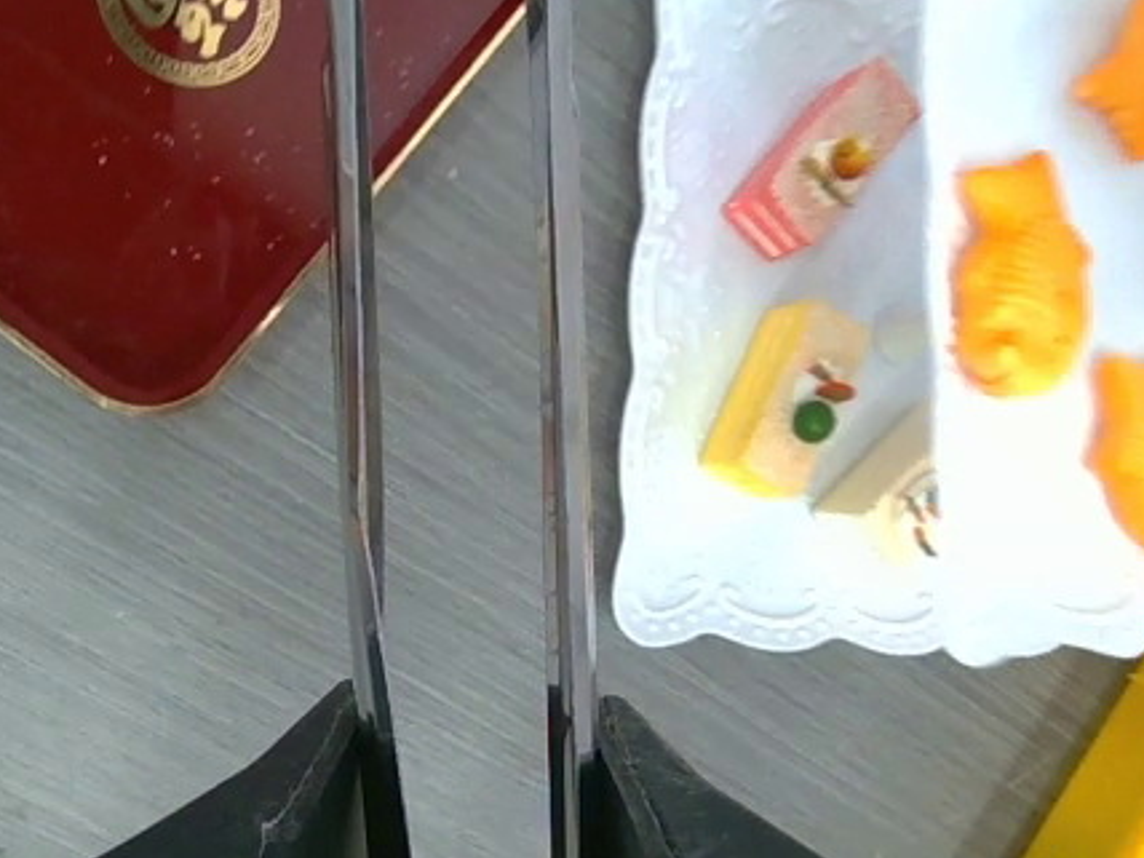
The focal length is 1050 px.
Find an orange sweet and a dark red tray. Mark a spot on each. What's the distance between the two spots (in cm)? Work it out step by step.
Orange sweet: pixel (1019, 281), depth ≈ 25.0 cm
Dark red tray: pixel (81, 132), depth ≈ 32.0 cm
Gap in the image plane ≈ 26.2 cm
Depth gap = 32.0 - 25.0 = 7.0 cm
Distance = √(gap in the image plane² + depth gap²) = √(26.2² + 7.0²) = 27.1 cm
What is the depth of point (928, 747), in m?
0.435
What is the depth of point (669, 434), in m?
0.377
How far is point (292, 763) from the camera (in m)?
0.110
